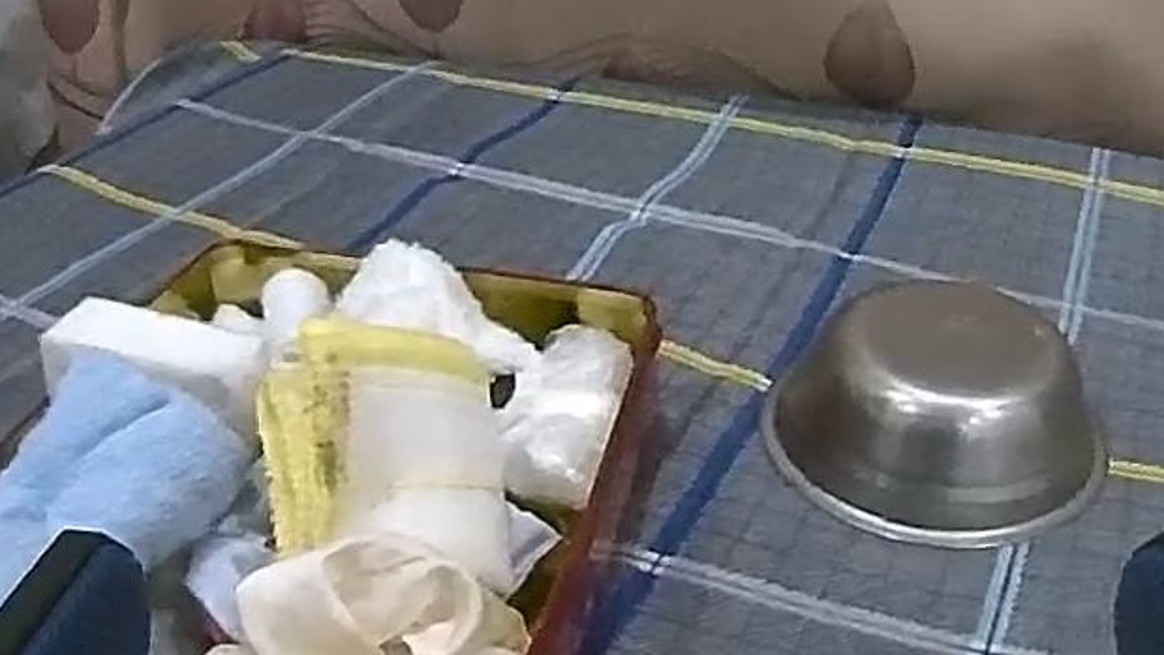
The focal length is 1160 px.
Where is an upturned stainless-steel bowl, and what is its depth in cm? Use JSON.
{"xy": [930, 421], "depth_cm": 35.9}
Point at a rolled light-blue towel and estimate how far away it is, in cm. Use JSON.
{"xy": [96, 498], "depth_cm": 26.4}
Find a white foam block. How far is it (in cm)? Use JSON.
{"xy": [141, 346], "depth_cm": 31.5}
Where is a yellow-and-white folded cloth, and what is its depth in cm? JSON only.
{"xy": [361, 453], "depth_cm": 28.2}
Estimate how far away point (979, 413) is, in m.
0.358
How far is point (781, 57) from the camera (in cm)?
64.0
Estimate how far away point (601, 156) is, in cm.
61.0
